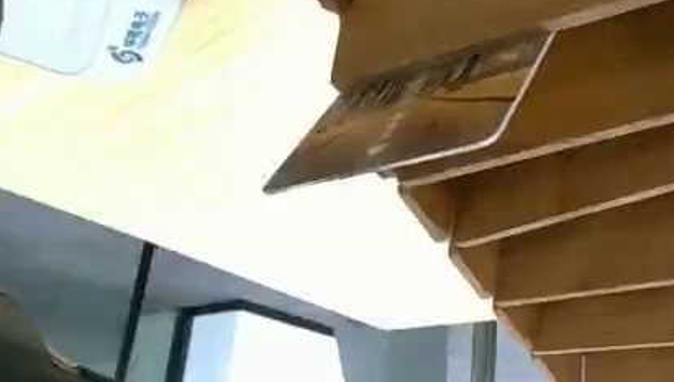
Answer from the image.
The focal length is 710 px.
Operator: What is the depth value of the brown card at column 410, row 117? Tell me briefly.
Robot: That's 0.136 meters.
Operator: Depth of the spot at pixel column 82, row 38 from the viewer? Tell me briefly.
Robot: Close to 0.264 meters.
